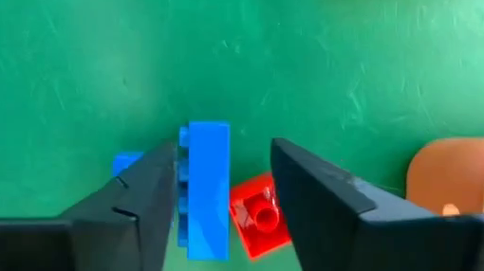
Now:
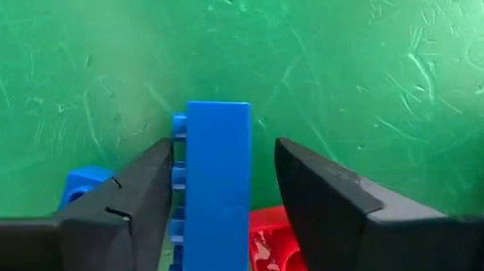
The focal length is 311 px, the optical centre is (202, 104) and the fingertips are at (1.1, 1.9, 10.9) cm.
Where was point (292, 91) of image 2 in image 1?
[266, 109]
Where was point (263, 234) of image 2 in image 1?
[242, 201]
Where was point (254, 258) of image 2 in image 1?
[236, 221]
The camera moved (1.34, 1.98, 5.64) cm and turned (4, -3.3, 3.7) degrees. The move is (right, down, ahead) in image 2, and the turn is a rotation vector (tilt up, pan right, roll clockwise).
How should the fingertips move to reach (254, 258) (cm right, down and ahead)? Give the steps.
Match in image 1: (236, 221)
Lens distortion: small, but the shift is too small to rely on once the turn is undone
Estimated depth ≈ 11.2 cm
Right of the camera = (x - centre x) × depth / focal length = (254 - 202) × 11.2 / 311 = 1.9 cm
Down from the camera = (y - centre y) × depth / focal length = (258 - 104) × 11.2 / 311 = 5.5 cm
From the fingertips = (right, down, depth) - fingertips = (1.9, 5.5, 11.2) - (1.1, 1.9, 10.9) = (0.8, 3.6, 0.3) cm
Between the fingers? no
